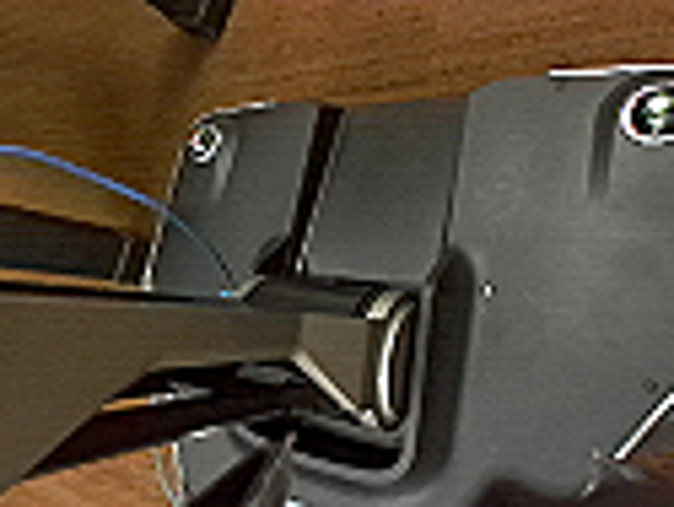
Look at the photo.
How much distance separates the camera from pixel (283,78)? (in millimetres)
993 mm

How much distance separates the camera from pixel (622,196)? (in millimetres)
412 mm

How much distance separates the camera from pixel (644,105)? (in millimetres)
412 mm

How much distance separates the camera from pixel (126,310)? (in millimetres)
223 mm

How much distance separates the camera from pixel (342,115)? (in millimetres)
639 mm

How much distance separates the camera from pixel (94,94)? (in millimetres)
1324 mm

